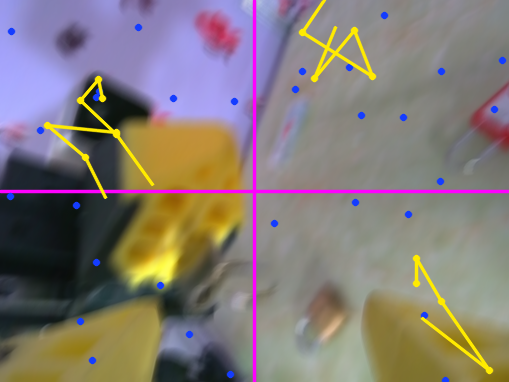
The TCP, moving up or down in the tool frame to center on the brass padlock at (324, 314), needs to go 8 inches down.
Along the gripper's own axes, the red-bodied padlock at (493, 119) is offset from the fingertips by 8 inches right, 1 inch up and 8 inches forward.
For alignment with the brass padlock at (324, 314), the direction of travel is right.
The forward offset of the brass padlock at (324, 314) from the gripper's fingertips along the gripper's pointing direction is 7 inches.
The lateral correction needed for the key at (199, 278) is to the left.
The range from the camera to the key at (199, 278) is 5 inches.
